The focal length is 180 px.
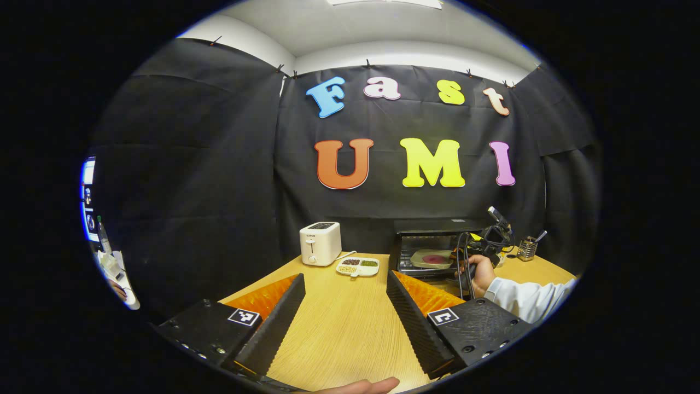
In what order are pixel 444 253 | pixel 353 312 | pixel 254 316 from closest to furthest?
pixel 254 316 → pixel 353 312 → pixel 444 253

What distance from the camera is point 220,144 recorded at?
58.7 centimetres

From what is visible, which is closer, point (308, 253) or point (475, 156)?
point (308, 253)

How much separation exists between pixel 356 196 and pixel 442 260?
52.8cm

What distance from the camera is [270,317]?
0.224 feet

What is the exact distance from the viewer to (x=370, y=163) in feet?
2.823

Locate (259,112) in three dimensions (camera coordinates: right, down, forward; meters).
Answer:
(-0.475, -0.541, 0.745)

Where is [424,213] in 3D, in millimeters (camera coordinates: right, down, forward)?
(376, 69, 798)

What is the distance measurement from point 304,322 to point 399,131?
975mm

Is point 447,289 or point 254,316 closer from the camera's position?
point 254,316

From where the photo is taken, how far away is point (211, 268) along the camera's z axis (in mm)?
538

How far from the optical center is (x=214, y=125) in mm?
537

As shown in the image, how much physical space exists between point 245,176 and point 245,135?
232 millimetres

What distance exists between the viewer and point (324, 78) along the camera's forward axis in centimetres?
87.2

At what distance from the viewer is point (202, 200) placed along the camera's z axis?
53.4 cm

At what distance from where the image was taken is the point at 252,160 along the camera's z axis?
2.460 feet

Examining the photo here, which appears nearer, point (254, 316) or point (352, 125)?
point (254, 316)

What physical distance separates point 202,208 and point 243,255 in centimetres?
32.3

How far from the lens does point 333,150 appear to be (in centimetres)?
88.5

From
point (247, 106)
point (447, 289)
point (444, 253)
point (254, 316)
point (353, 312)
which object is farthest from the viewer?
point (247, 106)

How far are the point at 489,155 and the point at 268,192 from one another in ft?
4.006

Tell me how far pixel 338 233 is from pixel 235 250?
49.7cm

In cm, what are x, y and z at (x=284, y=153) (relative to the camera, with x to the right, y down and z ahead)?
(-35.3, -29.9, 89.9)
